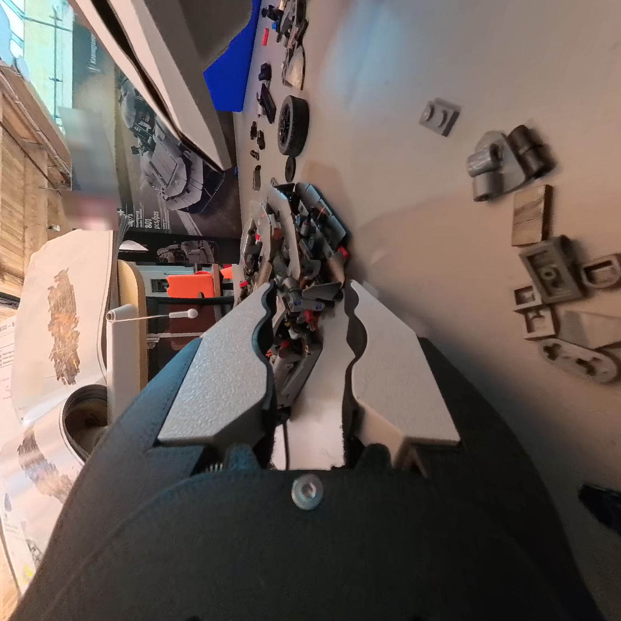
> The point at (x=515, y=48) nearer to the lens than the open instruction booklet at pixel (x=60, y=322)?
yes
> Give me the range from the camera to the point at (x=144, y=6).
3.5 inches
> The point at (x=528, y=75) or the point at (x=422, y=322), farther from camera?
the point at (x=422, y=322)
